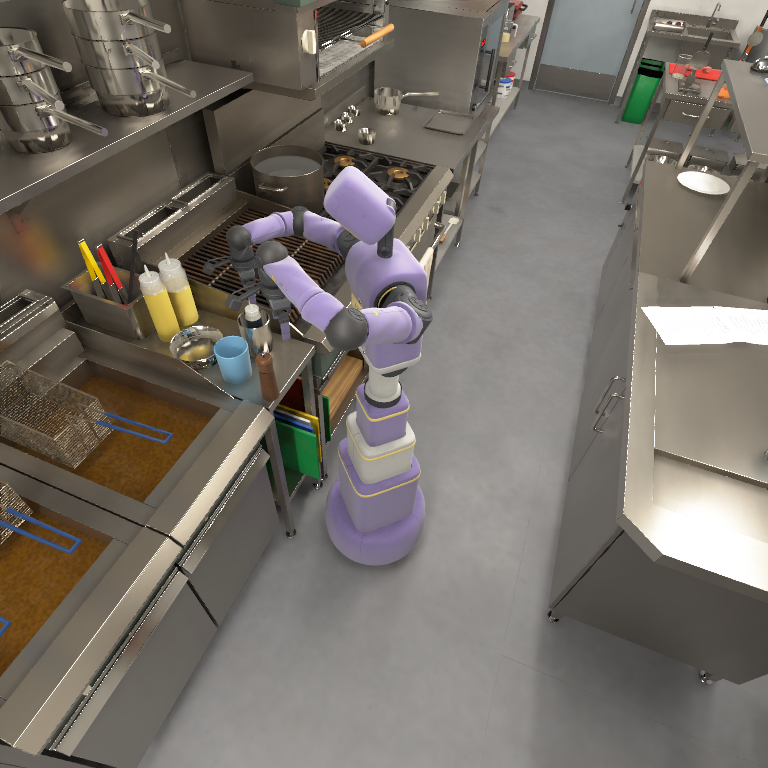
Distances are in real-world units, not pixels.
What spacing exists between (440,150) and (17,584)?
2.696m

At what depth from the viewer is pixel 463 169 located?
3499 millimetres

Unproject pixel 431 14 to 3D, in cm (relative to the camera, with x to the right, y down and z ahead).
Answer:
(28.5, -221.4, 294.3)

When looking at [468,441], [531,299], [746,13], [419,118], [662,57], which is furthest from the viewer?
[662,57]

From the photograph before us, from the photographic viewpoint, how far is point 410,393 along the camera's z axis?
2743 mm

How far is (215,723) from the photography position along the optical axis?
1684 mm

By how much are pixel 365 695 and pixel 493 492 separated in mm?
1023

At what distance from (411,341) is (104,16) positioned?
113.1cm

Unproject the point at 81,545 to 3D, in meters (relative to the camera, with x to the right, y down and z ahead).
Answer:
(-0.763, 0.407, 1.238)

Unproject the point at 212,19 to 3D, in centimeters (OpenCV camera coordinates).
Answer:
(-59.7, -126.9, 171.0)

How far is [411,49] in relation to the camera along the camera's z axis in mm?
3109

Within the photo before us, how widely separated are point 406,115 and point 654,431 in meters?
2.558

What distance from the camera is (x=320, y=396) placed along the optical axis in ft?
6.295

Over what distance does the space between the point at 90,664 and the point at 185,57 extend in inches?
77.91

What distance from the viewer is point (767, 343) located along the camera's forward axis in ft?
5.877

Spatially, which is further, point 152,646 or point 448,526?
point 448,526

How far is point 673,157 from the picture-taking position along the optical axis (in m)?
4.452

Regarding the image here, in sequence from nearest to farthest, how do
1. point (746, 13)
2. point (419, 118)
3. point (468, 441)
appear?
point (468, 441)
point (419, 118)
point (746, 13)

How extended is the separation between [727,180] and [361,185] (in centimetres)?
274.1

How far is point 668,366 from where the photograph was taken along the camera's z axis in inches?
66.32

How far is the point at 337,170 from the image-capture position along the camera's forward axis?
2.652m

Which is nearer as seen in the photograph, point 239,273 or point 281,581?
point 239,273

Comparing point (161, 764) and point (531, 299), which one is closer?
point (161, 764)
